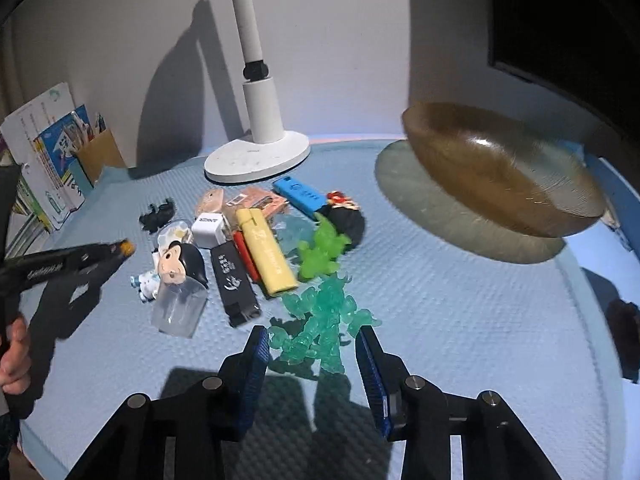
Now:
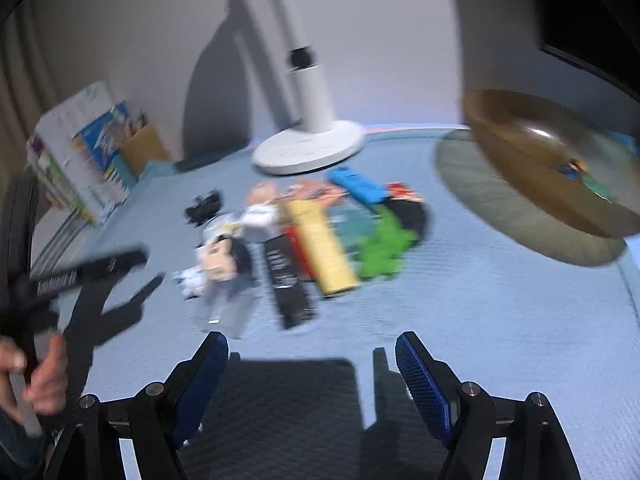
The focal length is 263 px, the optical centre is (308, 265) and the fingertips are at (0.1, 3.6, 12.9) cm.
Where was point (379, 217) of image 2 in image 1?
[317, 224]
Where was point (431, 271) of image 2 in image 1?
[368, 272]
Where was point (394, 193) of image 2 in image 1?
[333, 201]
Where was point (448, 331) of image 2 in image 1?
[383, 325]
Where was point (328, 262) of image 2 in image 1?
[271, 265]
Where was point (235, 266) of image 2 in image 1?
[187, 270]
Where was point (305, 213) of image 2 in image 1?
[251, 220]
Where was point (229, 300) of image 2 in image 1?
[182, 302]
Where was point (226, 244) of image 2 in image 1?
[178, 249]
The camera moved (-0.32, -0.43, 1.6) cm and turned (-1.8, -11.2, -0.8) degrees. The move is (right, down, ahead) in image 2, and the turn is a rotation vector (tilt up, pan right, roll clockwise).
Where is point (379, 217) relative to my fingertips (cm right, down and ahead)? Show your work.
Match in image 1: (317, 224)
Lens distortion: small
Corrected for the turn = (317, 224) rotated by (1.8, 11.2, 0.8) degrees = (370, 215)
Parallax in x = 370 - 379 = -9 px, too small to triangulate
Depth ≈ 17.6 cm
Right of the camera ≈ 4.9 cm
Down from the camera ≈ -3.3 cm
From the fingertips = (right, down, depth) - fingertips = (4.9, -3.3, 17.6) - (0.1, 3.6, 12.9) = (4.8, -6.9, 4.7) cm
Between the fingers? no
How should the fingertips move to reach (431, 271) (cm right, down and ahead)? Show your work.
Match in image 1: (368, 272)
Lens distortion: small
Corrected for the turn = (368, 272) rotated by (1.8, 11.2, 0.8) degrees = (425, 265)
Parallax in x = 425 - 431 = -6 px, too small to triangulate
Depth ≈ 16.8 cm
Right of the camera ≈ 8.5 cm
Down from the camera ≈ 0.4 cm
From the fingertips = (right, down, depth) - fingertips = (8.5, 0.4, 16.8) - (0.1, 3.6, 12.9) = (8.4, -3.2, 3.9) cm
Between the fingers? no
